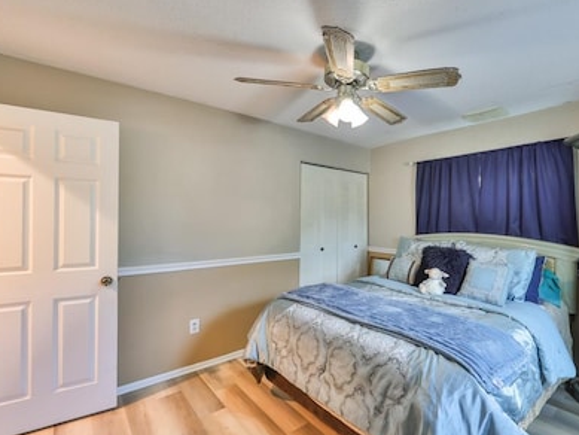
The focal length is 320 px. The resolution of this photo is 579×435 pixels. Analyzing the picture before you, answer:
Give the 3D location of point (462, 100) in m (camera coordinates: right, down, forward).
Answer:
(1.46, -0.98, 2.46)

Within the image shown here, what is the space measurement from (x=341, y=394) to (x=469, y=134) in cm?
279

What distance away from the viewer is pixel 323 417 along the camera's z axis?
2199mm

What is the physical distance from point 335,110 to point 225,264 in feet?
6.05

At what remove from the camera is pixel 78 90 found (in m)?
2.52

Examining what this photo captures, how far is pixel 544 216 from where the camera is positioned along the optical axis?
254 cm

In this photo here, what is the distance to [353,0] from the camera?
1.39 meters

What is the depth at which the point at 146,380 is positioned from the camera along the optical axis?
111 inches

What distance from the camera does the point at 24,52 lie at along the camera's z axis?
2.26 m

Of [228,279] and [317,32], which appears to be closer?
[317,32]

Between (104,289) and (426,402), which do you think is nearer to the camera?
(426,402)

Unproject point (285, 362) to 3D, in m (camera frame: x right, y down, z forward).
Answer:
(0.01, 0.97, 2.27)

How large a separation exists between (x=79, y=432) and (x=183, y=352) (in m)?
0.83

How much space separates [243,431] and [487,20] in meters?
2.72

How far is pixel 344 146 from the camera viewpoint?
13.2 ft

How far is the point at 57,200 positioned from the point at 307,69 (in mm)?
1799

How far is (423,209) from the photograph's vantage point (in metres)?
3.59

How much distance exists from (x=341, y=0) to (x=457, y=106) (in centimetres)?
172

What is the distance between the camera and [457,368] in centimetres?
142

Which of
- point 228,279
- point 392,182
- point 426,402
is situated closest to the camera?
point 426,402

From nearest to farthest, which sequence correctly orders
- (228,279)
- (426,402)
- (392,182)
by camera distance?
(426,402) < (228,279) < (392,182)

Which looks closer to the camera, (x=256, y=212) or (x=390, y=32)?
(x=390, y=32)

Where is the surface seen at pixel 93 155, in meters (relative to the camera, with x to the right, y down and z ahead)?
(-1.27, -0.43, 2.38)
